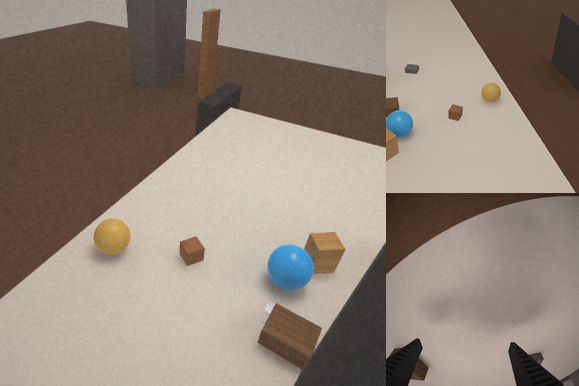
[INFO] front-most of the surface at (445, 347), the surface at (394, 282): the surface at (394, 282)
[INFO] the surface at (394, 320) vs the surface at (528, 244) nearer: the surface at (528, 244)
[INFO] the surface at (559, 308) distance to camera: 12.9 cm
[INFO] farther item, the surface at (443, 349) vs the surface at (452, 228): the surface at (443, 349)
